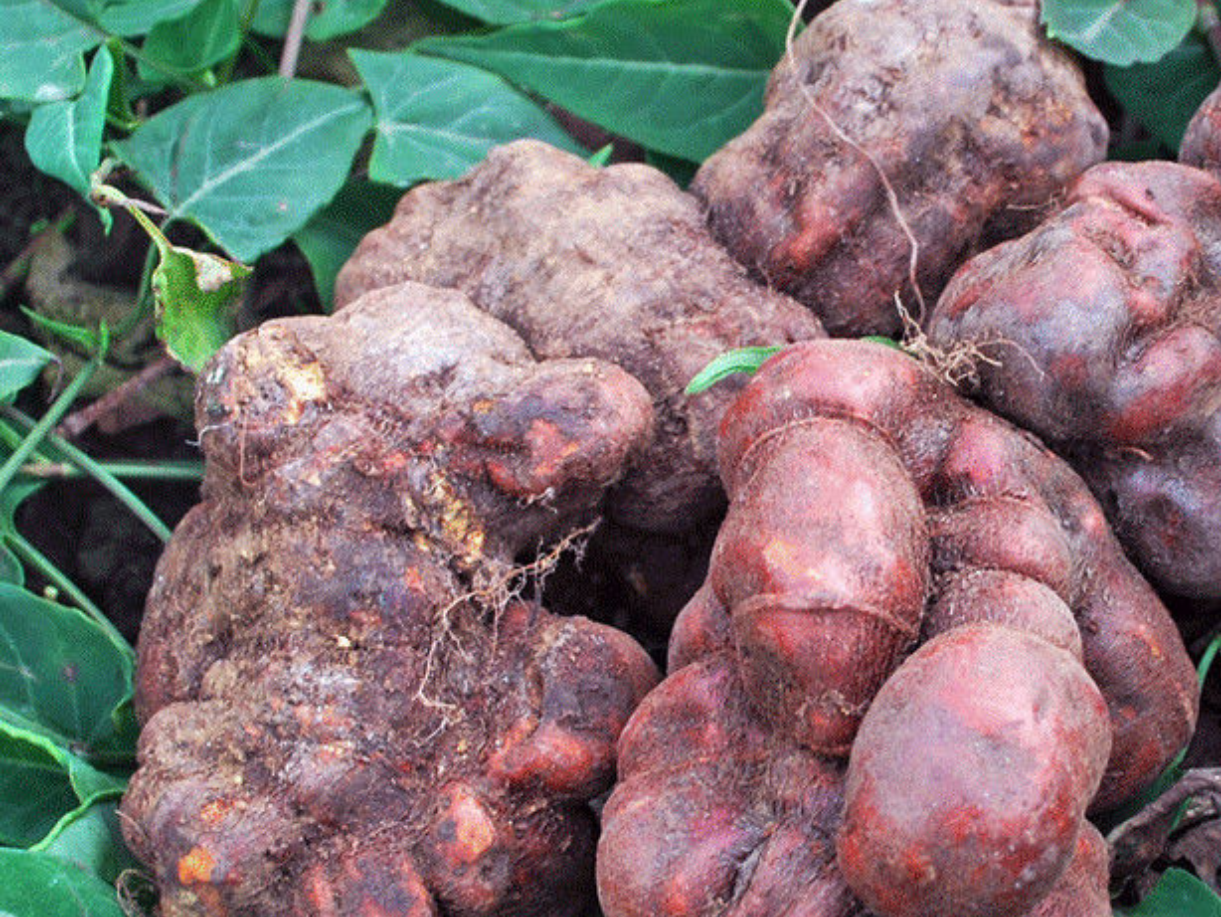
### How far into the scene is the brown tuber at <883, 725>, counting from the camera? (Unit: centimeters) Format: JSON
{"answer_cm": 36}

